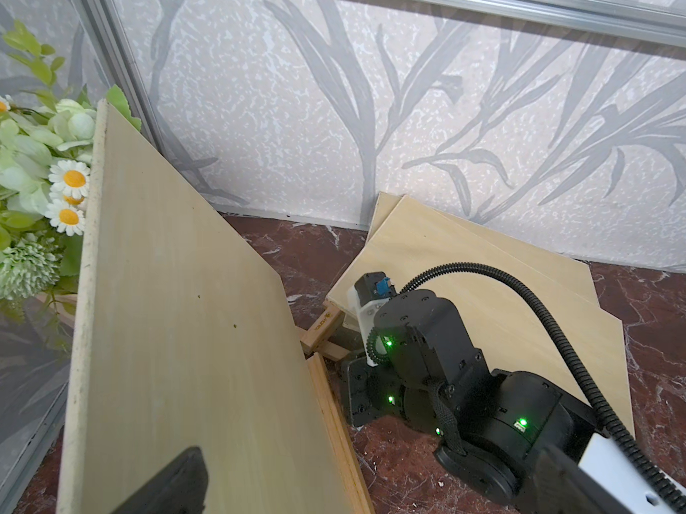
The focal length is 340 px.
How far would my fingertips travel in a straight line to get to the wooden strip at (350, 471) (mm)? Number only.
331
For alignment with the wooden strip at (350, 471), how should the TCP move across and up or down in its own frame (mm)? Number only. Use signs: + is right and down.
(-23, 274)
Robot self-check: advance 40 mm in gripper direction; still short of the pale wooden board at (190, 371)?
Yes.
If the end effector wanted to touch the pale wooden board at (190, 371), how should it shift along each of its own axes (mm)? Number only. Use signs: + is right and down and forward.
(-105, 49, 89)
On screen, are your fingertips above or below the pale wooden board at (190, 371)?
Below.
